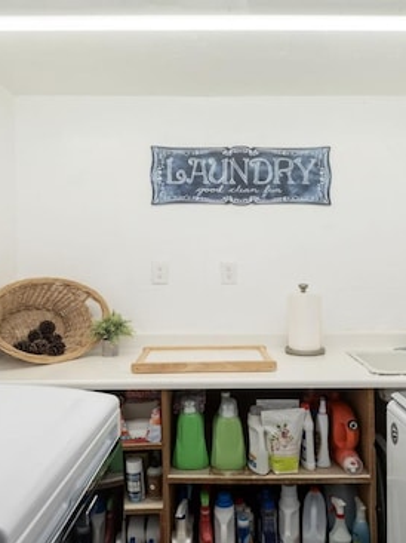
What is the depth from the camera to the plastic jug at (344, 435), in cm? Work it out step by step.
Edge pixels: (341, 398), (348, 473)
Physical span across the line of sight ≈ 26.8 cm
Span in pixels = √((348 - 341)² + (473 - 398)²) = 75 px
Focal length ≈ 450 px
Depth = focal length · physical span / span in pixels = 450 · 26.8 / 75 = 160.8 cm
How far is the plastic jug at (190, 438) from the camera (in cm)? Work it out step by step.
Edge pixels: (191, 397), (190, 471)
Physical span across the line of sight ≈ 25.9 cm
Span in pixels = √((191 - 190)² + (471 - 397)²) = 74 px
Depth = focal length · physical span / span in pixels = 450 · 25.9 / 74 = 157.5 cm
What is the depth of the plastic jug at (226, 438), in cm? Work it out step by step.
Edge pixels: (228, 395), (228, 472)
Physical span across the line of sight ≈ 27.1 cm
Span in pixels = 472 - 395 = 77 px
Depth = focal length · physical span / span in pixels = 450 · 27.1 / 77 = 158.4 cm
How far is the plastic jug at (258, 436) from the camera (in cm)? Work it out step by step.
Edge pixels: (256, 406), (257, 474)
Physical span across the line of sight ≈ 23.7 cm
Span in pixels = √((257 - 256)² + (474 - 406)²) = 68 px
Depth = focal length · physical span / span in pixels = 450 · 23.7 / 68 = 156.8 cm
